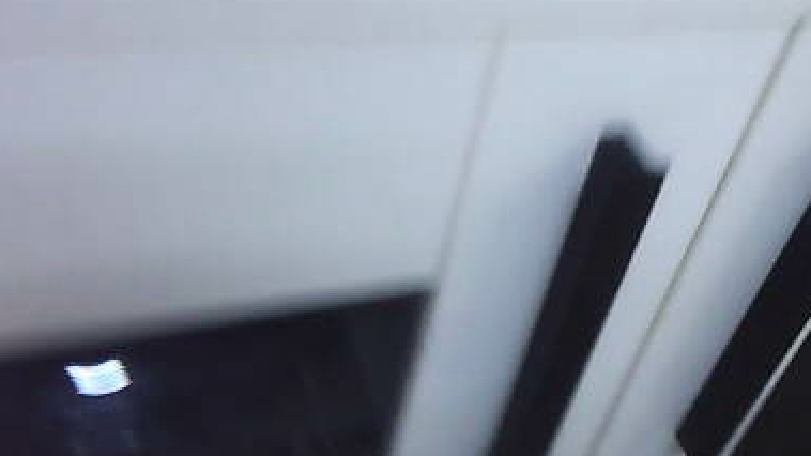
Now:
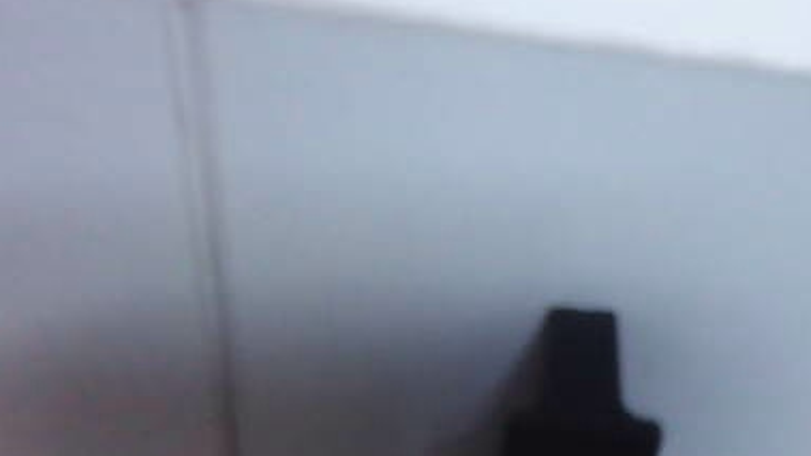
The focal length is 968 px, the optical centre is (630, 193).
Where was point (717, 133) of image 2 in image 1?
out of view
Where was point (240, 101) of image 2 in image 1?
out of view
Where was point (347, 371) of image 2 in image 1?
out of view
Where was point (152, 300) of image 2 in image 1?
out of view
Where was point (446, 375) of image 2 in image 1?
out of view
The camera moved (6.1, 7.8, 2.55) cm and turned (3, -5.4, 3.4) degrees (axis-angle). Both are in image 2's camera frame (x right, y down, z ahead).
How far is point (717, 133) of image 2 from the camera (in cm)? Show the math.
In image 1: out of view, so can't triangulate
Depth ≈ 7.2 cm
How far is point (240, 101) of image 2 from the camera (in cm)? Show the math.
In image 1: out of view, so can't triangulate
Depth ≈ 6.8 cm
